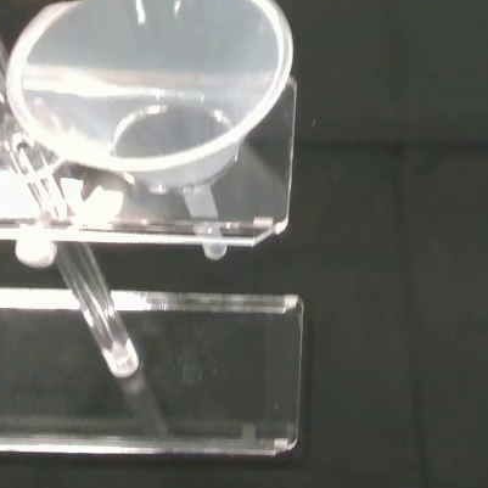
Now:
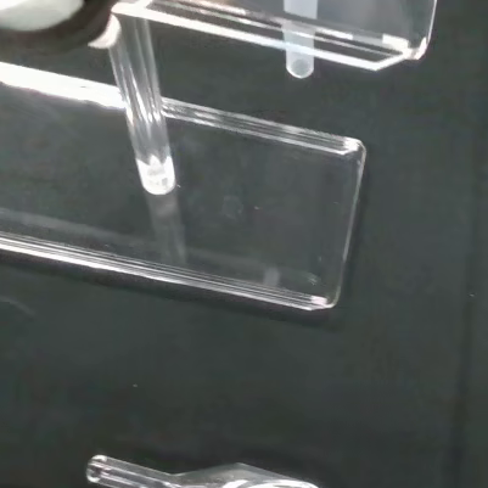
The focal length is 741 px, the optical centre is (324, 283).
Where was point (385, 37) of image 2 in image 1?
[255, 220]
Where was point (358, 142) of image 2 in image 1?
[296, 298]
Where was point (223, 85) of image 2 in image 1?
[173, 273]
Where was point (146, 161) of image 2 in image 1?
[109, 348]
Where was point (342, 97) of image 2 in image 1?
[277, 264]
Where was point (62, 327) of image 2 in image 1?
out of view
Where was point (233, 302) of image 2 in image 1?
[203, 459]
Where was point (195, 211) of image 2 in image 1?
[160, 384]
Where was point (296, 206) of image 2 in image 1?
[249, 363]
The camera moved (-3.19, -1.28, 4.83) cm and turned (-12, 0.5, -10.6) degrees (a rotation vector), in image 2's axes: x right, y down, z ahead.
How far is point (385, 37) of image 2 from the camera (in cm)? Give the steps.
Same point in image 1: (255, 220)
Lens distortion: small
Without the rotation = (255, 220) rotated by (12, -0.5, 10.6) degrees = (273, 46)
Parallax in x = 273 - 385 = -112 px
Pixels from centre = 273 - 324 = -51 px
Depth = (focal length * move right - pixels from centre * move ahead) / parallax = (741 * (-3.19) - (-51) * 4.83) / (-112) = (-2363.79 - (-246.33)) / (-112) = -2117.46 / (-112) = 18.9 cm
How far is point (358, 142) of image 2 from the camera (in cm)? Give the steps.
Same point in image 1: (296, 298)
Lens distortion: small
Without the rotation = (296, 298) rotated by (12, -0.5, 10.6) degrees = (301, 136)
Parallax in x = 301 - 358 = -57 px
Pixels from centre = 301 - 324 = -23 px
Depth = (focal length * move right - pixels from centre * move ahead) / parallax = (741 * (-3.19) - (-23) * 4.83) / (-57) = (-2363.79 - (-111.09)) / (-57) = -2252.7 / (-57) = 39.5 cm
